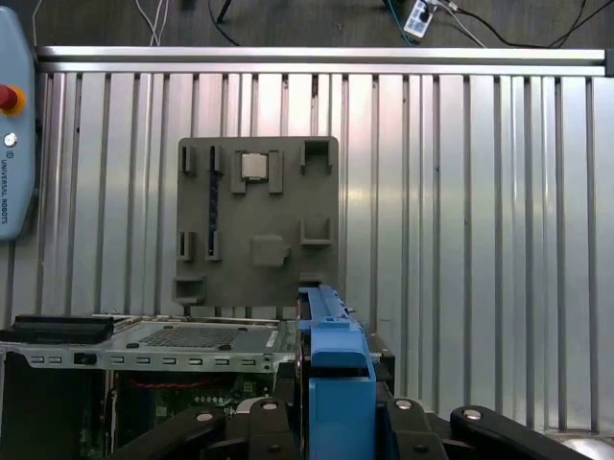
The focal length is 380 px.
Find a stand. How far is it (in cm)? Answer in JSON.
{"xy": [258, 219], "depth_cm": 48.7}
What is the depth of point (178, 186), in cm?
49.3
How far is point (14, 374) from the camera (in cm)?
34.3
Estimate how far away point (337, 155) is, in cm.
49.1
